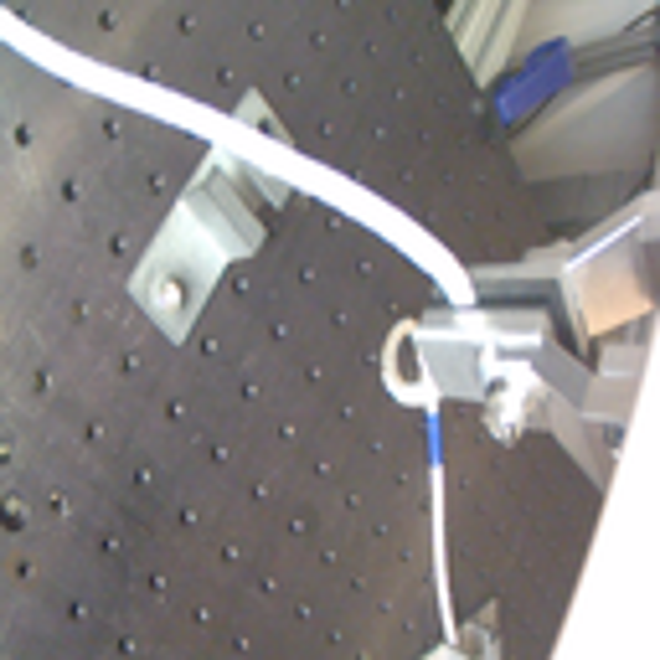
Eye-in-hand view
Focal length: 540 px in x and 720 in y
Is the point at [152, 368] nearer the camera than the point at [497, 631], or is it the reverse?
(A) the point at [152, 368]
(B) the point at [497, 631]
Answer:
A
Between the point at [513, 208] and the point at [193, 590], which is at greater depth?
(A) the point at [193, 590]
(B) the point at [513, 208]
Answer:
B
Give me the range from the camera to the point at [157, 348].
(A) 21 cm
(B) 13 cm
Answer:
A
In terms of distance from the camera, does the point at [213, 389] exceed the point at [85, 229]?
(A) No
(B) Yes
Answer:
B
